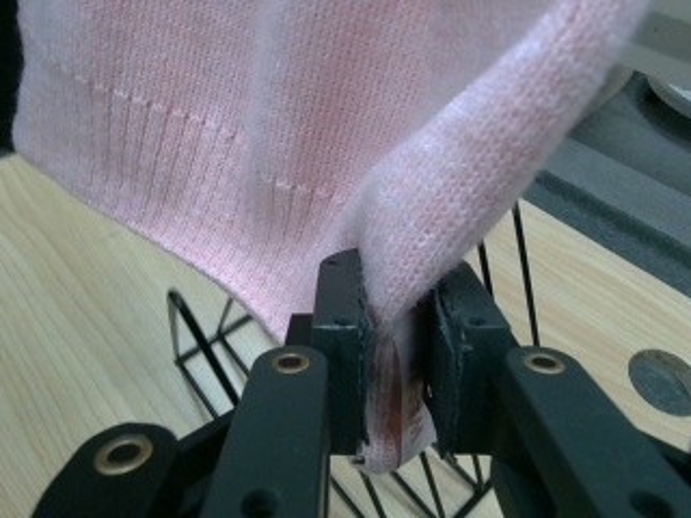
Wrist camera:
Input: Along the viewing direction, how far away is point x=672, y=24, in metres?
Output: 1.043
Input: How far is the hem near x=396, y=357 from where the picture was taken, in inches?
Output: 3.6
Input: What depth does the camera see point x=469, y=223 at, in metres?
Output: 0.080
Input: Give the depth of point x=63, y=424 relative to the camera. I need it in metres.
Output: 0.294
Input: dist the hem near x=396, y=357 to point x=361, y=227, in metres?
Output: 0.028
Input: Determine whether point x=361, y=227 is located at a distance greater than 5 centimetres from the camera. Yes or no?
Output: yes
